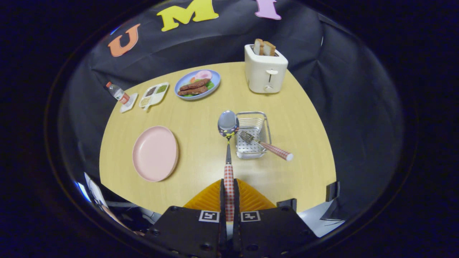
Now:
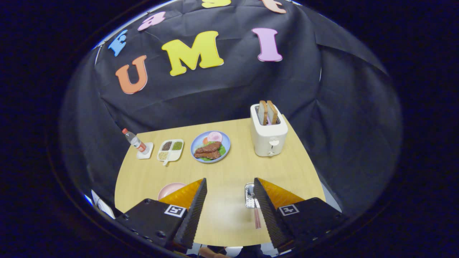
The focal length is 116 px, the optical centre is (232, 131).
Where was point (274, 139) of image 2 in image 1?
[272, 69]
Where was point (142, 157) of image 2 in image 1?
[125, 110]
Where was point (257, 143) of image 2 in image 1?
[251, 73]
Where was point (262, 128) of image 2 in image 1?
[258, 57]
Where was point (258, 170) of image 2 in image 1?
[252, 108]
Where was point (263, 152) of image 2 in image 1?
[259, 87]
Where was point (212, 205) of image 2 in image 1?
[193, 150]
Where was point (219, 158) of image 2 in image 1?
[206, 93]
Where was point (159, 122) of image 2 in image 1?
[147, 75]
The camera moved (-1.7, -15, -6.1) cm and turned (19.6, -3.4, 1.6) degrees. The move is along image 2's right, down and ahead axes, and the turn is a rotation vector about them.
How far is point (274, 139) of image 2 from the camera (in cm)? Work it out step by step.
Same point in image 1: (272, 69)
Lens distortion: too large to triangulate
Depth: about 40.2 cm
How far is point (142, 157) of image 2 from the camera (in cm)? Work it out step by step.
Same point in image 1: (125, 110)
Lens distortion: too large to triangulate
Depth: about 53.6 cm
